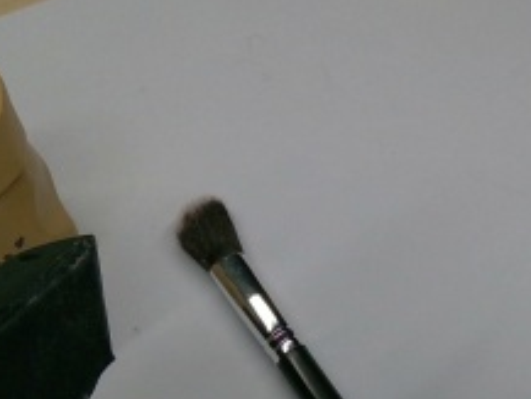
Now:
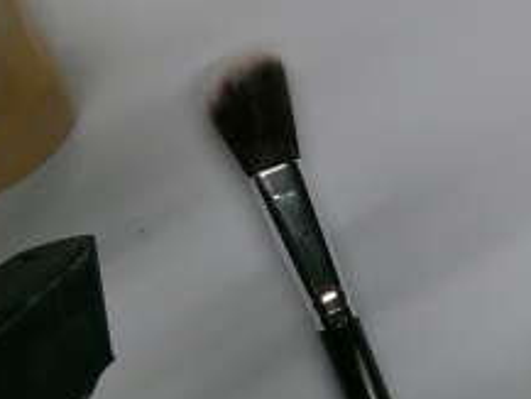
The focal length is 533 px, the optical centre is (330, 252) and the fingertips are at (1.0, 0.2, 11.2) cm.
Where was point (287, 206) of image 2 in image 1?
[235, 278]
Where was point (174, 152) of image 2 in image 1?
[155, 271]
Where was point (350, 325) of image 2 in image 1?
[299, 351]
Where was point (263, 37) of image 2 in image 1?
[210, 192]
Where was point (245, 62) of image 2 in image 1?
[197, 200]
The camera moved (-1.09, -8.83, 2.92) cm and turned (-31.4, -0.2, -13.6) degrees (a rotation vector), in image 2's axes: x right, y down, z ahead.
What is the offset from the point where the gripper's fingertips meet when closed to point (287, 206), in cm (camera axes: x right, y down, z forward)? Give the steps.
Same point in image 1: (235, 278)
Lens distortion: small
Without the rotation = (235, 278) rotated by (31.4, 0.2, 13.6) degrees = (258, -64)
Parallax in y = -64 - 206 = -270 px
Pixels from centre = -64 - 252 = -316 px
Depth = (focal length * move down - pixels from centre * move ahead) / parallax = (533 * (-8.83) - (-316) * 2.92) / (-270) = (-4706.39 - (-922.72)) / (-270) = -3783.67 / (-270) = 14.0 cm
Right of the camera = (x - centre x) * depth / focal length = (287 - 330) * 14.0 / 533 = -1.1 cm
Down from the camera = (y - centre y) * depth / focal length = (206 - 252) * 14.0 / 533 = -1.2 cm
From the fingertips = (right, down, depth) - fingertips = (-1.1, -1.2, 14.0) - (1.0, 0.2, 11.2) = (-2.1, -1.4, 2.8) cm
Between the fingers? no
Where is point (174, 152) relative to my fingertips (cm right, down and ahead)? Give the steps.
Same point in image 1: (155, 271)
Lens distortion: small
Without the rotation = (155, 271) rotated by (31.4, 0.2, 13.6) degrees = (167, -98)
Parallax in y = -98 - 152 = -250 px
Pixels from centre = -98 - 252 = -350 px
Depth = (focal length * move down - pixels from centre * move ahead) / parallax = (533 * (-8.83) - (-350) * 2.92) / (-250) = (-4706.39 - (-1022)) / (-250) = -3684.39 / (-250) = 14.7 cm
Right of the camera = (x - centre x) * depth / focal length = (174 - 330) * 14.7 / 533 = -4.3 cm
Down from the camera = (y - centre y) * depth / focal length = (152 - 252) * 14.7 / 533 = -2.8 cm
From the fingertips = (right, down, depth) - fingertips = (-4.3, -2.8, 14.7) - (1.0, 0.2, 11.2) = (-5.3, -3.0, 3.5) cm
Between the fingers? no
